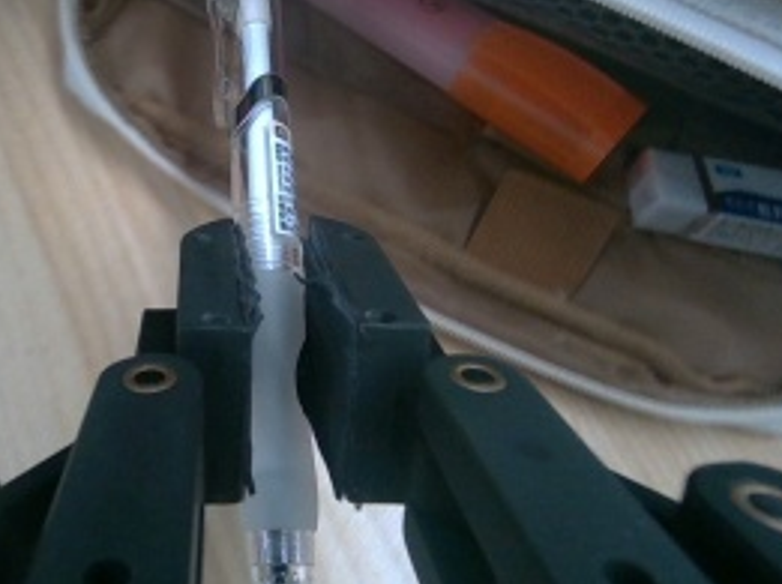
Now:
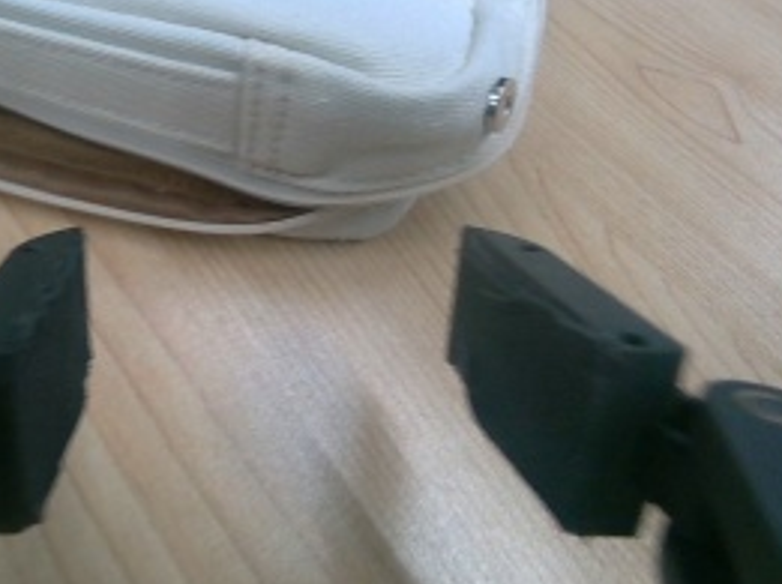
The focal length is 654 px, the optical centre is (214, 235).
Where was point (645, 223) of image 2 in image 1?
out of view
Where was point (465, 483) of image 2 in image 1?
out of view
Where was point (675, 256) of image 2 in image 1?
out of view
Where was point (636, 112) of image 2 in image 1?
out of view
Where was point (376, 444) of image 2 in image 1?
out of view
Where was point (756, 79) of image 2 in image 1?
out of view
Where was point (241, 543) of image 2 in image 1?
out of view
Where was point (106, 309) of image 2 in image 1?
hidden
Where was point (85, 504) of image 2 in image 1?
out of view
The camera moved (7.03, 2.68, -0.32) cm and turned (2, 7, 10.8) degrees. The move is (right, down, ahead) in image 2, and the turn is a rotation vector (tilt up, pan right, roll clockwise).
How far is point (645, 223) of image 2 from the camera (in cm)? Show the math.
In image 1: out of view, so can't triangulate
Estimated depth ~ 15.5 cm
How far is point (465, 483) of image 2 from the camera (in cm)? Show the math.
In image 1: out of view, so can't triangulate
Estimated depth ~ 12.7 cm
